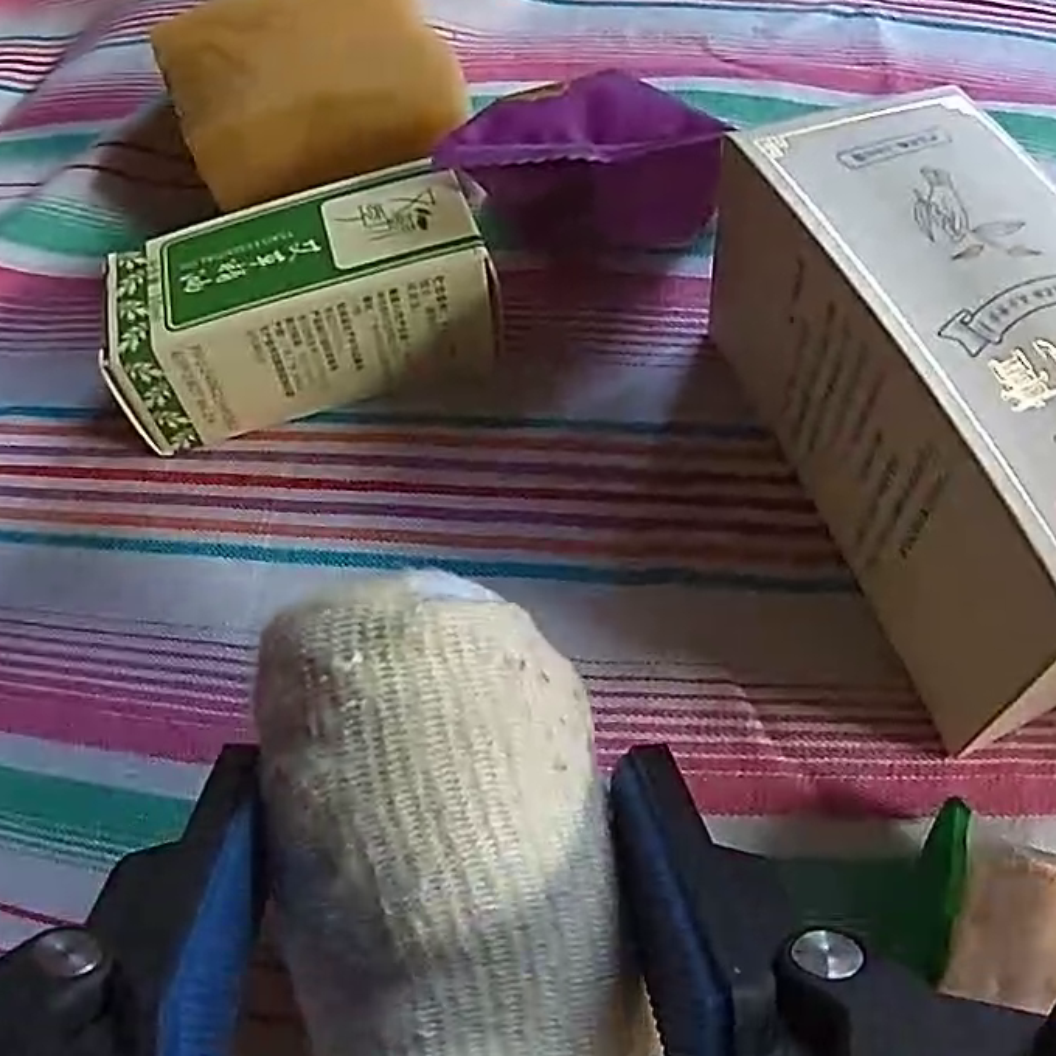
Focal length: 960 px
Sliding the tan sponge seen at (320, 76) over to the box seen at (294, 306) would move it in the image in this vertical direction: down.
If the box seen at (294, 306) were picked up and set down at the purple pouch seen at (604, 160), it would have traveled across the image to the right.
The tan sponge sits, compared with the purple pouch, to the left in the photo.
